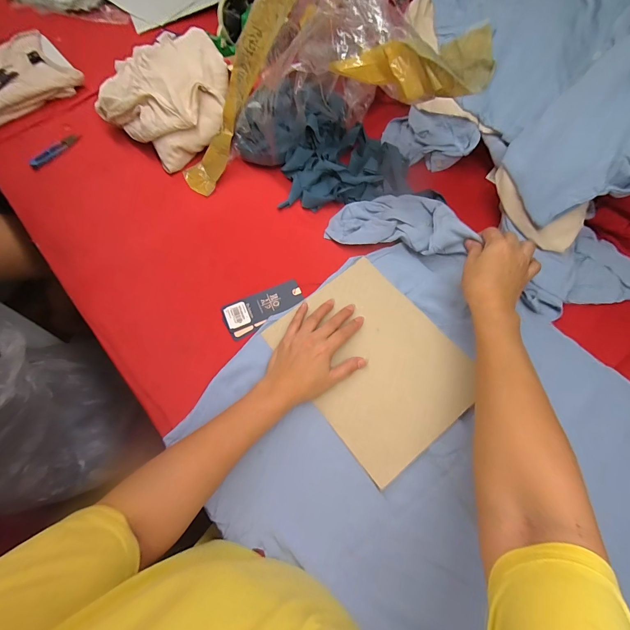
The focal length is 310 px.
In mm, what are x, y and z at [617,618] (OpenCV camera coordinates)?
(180, 181, 185)

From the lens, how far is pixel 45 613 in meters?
0.177

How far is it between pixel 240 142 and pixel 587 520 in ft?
2.117

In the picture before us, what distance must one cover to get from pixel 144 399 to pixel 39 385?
0.483 metres

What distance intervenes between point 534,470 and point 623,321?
35.5 cm

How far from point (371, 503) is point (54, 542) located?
0.998 feet

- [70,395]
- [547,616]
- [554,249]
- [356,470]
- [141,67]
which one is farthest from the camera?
[70,395]

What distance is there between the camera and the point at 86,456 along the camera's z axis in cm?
84.9

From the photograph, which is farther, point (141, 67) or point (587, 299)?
point (141, 67)

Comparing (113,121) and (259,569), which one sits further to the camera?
(113,121)

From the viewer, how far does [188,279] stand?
496 millimetres

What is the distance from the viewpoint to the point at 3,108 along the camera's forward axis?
59.0 cm

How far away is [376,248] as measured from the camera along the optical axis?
0.497 meters

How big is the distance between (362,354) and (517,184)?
1.104 ft

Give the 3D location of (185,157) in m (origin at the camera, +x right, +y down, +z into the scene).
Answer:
(-0.232, -0.280, 0.554)

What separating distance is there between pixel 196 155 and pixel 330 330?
16.36 inches

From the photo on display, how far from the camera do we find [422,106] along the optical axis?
0.545 metres

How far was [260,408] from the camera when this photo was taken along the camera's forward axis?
0.369m

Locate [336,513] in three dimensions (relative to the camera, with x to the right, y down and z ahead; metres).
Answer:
(0.025, 0.238, 0.371)

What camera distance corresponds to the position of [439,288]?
46.7cm

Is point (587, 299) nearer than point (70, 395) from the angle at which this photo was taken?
Yes

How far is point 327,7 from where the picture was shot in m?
0.328

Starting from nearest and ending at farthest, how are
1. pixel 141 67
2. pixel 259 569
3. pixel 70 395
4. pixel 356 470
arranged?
pixel 259 569 → pixel 356 470 → pixel 141 67 → pixel 70 395
